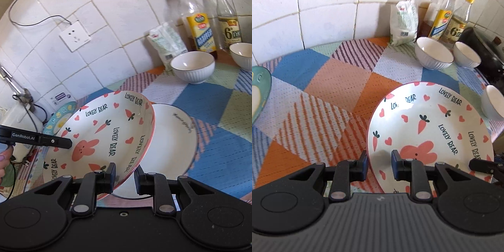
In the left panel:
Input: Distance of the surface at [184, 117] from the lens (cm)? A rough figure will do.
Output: 24 cm
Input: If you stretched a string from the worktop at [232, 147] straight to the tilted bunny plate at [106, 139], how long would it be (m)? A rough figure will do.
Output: 0.21 m
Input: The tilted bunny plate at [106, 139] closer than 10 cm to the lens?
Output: nope
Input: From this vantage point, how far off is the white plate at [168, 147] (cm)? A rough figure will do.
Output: 24 cm
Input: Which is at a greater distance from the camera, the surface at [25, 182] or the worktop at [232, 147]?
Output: the surface at [25, 182]
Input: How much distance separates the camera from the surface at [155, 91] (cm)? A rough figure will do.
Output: 40 cm
